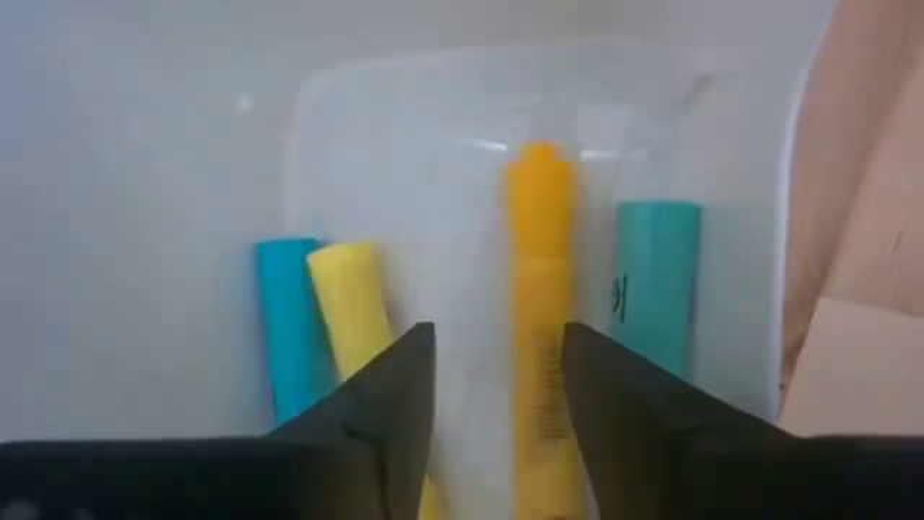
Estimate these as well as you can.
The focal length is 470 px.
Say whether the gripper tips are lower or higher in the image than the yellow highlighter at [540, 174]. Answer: Lower
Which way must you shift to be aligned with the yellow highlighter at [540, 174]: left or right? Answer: right
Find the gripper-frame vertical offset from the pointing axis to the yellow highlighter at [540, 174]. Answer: 35 mm up
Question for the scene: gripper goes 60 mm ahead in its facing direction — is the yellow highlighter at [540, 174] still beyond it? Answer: No
